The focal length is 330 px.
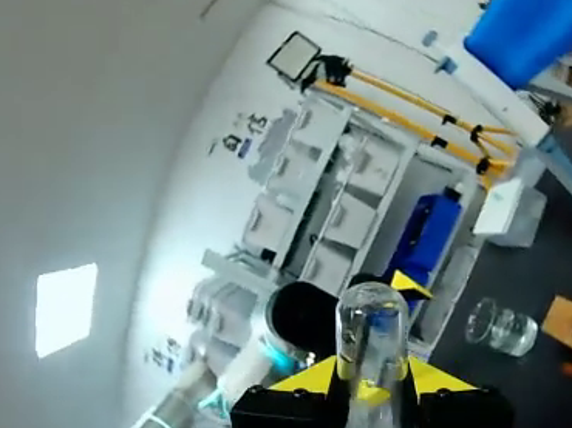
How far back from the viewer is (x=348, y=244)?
72.00 inches

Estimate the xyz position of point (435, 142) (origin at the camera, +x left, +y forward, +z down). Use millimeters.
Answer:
(-779, 1593, -398)

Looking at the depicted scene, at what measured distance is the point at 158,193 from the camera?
2687 millimetres

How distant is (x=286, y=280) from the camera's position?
6.983 feet

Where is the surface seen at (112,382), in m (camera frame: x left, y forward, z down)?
(1.957, 2.743, 1.627)

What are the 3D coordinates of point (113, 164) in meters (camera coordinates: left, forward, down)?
(1.218, 2.024, -0.352)

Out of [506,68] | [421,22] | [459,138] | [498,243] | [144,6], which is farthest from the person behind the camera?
[421,22]

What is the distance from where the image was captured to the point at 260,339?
486 millimetres

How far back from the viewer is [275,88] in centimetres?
247.3

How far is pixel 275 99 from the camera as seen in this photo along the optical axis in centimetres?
246.9

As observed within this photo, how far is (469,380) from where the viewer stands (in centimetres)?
42.7

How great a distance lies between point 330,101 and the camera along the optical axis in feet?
6.122

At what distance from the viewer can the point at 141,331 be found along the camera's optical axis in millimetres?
2756

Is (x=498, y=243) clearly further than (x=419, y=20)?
No

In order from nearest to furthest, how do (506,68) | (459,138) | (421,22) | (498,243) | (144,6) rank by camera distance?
(506,68)
(498,243)
(144,6)
(459,138)
(421,22)

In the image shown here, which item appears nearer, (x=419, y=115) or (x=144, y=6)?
(x=144, y=6)

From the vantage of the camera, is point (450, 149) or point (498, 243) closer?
point (498, 243)

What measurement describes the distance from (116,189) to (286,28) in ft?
6.007

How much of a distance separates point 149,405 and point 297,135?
2.976 m

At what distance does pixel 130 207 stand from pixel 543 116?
3283 millimetres

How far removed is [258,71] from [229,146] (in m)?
0.650

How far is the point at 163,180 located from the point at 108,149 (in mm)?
778

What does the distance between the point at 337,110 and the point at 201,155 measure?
1.264m
